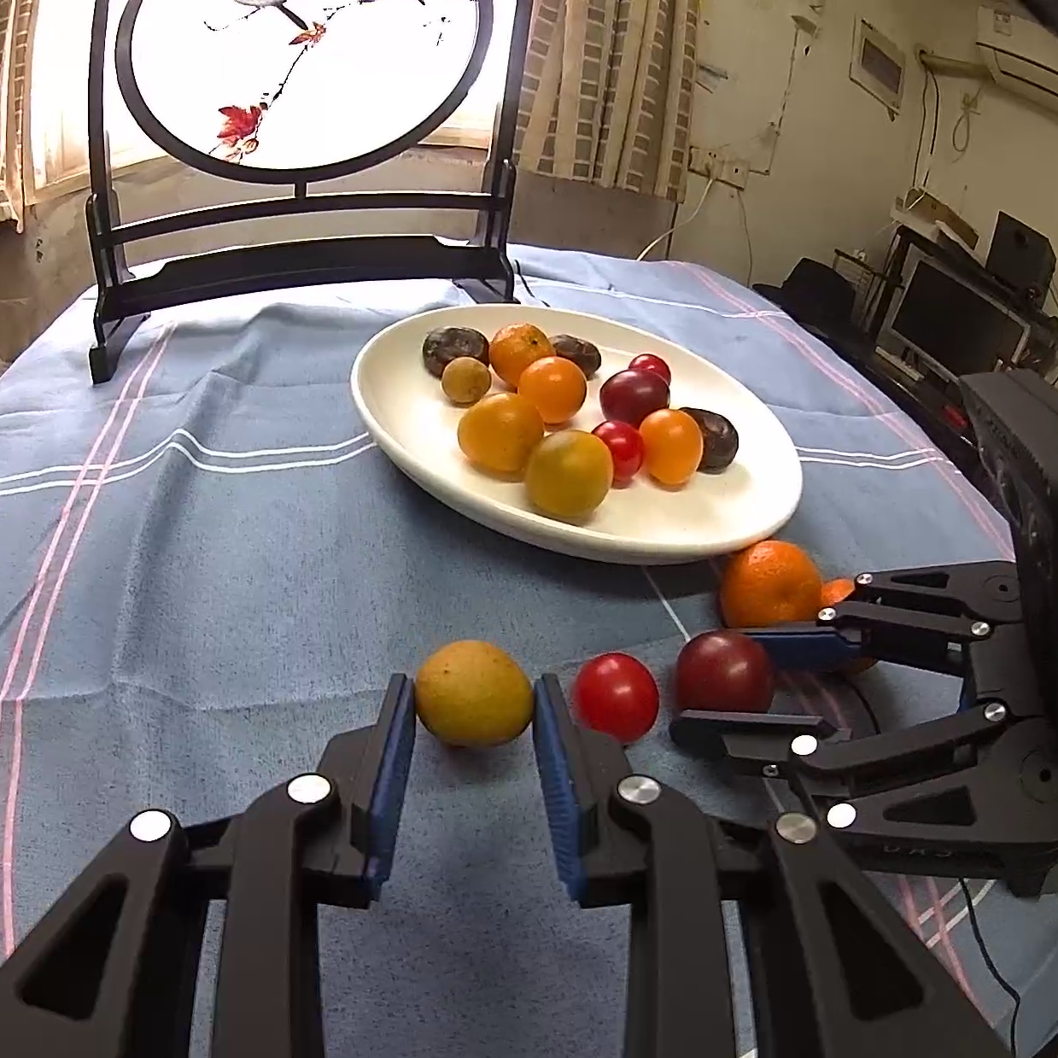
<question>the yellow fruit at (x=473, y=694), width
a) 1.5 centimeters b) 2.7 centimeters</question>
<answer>b) 2.7 centimeters</answer>
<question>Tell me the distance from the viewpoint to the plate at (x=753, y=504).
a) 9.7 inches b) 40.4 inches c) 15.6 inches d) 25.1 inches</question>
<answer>a) 9.7 inches</answer>
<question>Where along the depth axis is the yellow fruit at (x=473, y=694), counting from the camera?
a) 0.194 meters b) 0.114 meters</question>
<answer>b) 0.114 meters</answer>
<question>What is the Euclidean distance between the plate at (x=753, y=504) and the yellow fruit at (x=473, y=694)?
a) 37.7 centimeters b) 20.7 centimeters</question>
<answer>b) 20.7 centimeters</answer>
